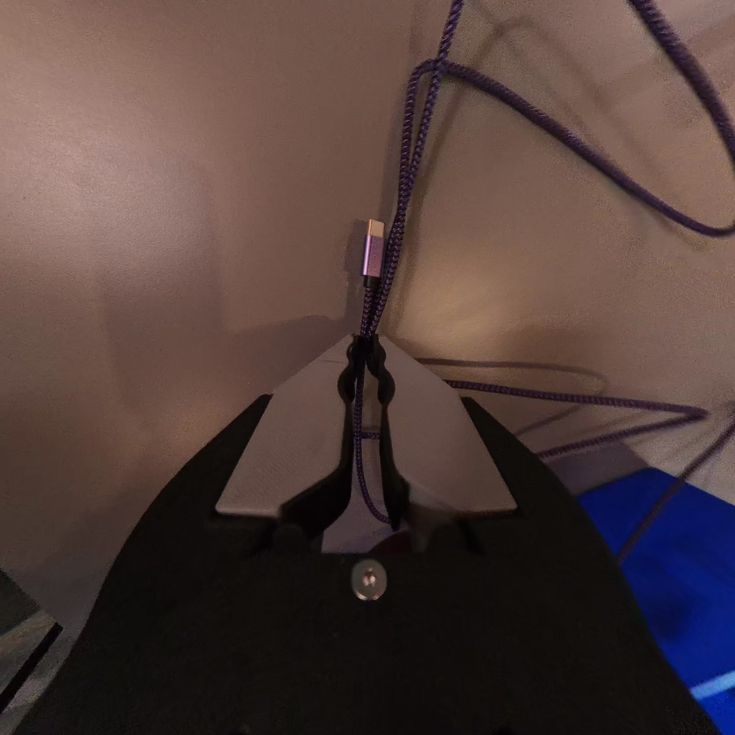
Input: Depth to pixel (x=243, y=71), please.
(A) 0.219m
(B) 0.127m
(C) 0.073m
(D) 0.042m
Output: (B) 0.127m
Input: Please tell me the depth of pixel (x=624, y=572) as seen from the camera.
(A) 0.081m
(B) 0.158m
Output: (B) 0.158m
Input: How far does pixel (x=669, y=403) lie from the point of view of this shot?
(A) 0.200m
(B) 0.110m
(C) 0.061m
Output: (A) 0.200m
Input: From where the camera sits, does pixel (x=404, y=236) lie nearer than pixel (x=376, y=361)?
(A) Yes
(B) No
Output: (B) No
